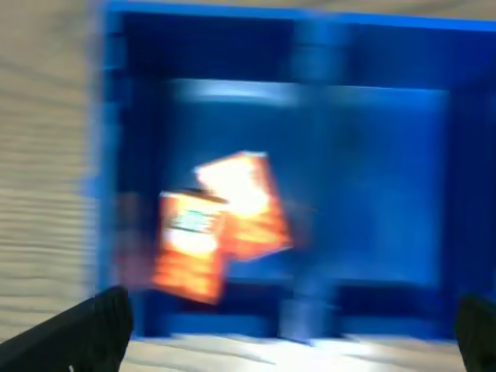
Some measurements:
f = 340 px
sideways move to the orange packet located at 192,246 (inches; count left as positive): +2.4
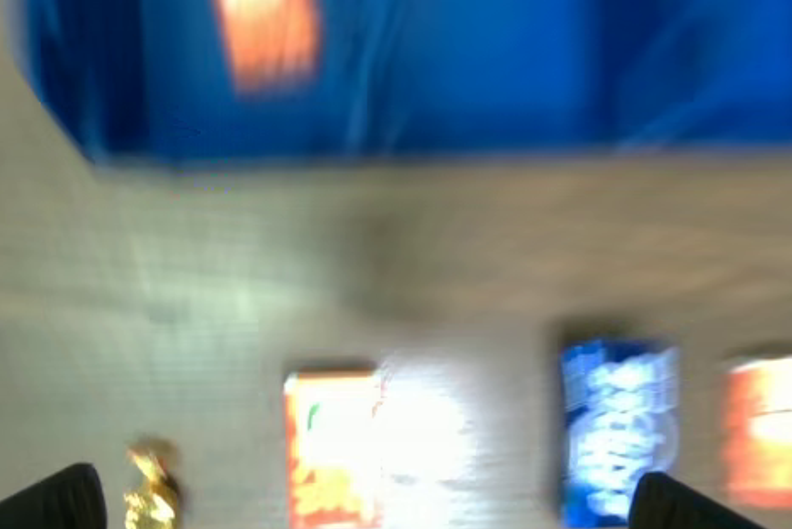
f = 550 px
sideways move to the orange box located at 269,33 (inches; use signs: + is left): +1.9
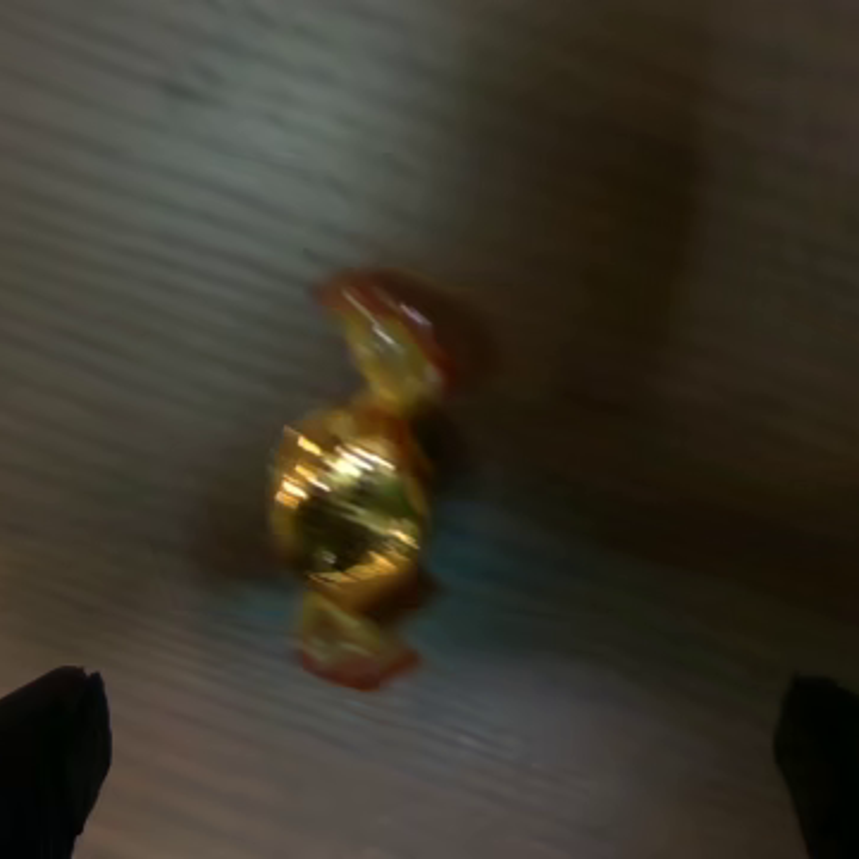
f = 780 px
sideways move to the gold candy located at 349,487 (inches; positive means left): +0.5
